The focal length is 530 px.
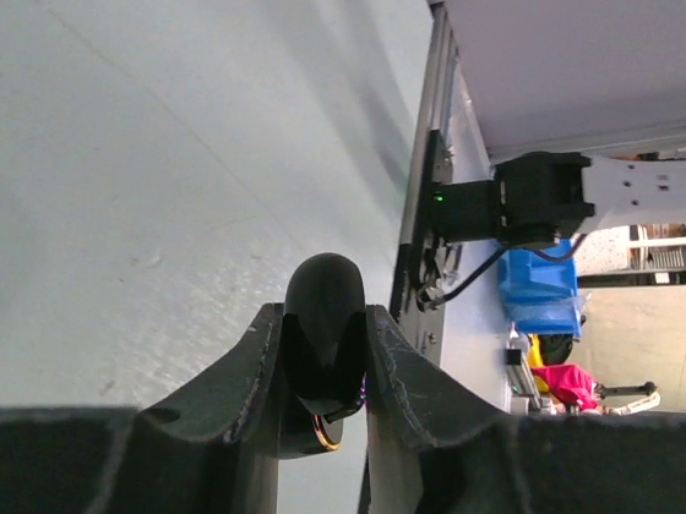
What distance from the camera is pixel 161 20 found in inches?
9.07

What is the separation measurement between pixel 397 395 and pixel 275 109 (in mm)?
256

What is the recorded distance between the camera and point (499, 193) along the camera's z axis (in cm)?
51.7

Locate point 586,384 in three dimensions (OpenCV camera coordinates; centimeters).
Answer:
(108.3, 57.0, 236.3)

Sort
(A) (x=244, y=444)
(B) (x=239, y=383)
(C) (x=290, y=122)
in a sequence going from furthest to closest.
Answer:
(C) (x=290, y=122), (B) (x=239, y=383), (A) (x=244, y=444)

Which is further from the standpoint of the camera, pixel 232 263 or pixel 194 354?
pixel 232 263

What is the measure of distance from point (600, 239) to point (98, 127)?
4264 millimetres

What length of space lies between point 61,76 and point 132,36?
0.142 ft

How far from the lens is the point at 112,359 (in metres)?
0.196

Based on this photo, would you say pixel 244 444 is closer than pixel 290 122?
Yes

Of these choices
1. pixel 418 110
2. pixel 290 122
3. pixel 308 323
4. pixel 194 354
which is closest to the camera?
pixel 308 323

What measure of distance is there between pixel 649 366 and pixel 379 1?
5133mm

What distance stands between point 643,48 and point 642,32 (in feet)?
0.090

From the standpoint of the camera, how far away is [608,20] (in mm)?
673

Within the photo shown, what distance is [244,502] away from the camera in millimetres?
71

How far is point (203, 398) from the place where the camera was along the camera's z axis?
83mm

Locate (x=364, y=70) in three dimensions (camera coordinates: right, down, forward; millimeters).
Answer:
(18, -158, 443)

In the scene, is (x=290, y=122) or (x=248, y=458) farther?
(x=290, y=122)

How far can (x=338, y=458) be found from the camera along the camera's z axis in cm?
35.4

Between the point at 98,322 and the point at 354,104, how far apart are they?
285 mm

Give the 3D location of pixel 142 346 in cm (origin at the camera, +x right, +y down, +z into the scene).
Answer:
(-8.0, 3.6, 21.0)

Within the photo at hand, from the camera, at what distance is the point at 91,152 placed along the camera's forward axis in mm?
194

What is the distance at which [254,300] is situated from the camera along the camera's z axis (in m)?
0.280
